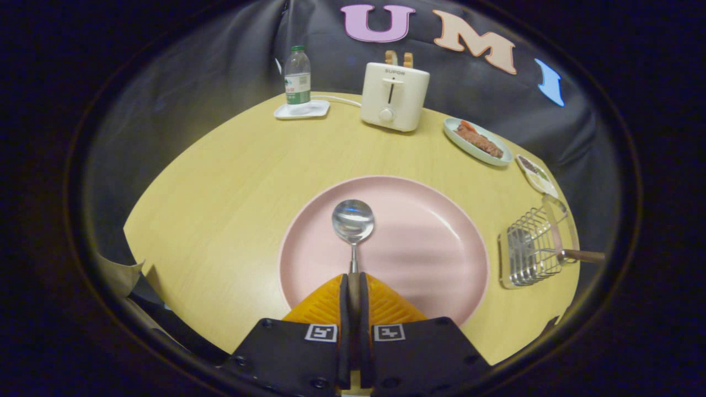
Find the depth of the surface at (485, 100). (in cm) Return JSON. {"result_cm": 43.3}
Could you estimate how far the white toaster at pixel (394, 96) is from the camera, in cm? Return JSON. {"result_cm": 28.1}
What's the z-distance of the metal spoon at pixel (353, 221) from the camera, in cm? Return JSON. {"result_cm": 18.8}
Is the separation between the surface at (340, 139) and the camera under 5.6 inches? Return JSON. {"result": false}
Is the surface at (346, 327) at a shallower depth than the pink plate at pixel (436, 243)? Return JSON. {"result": true}
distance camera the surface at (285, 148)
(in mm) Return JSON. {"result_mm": 296}
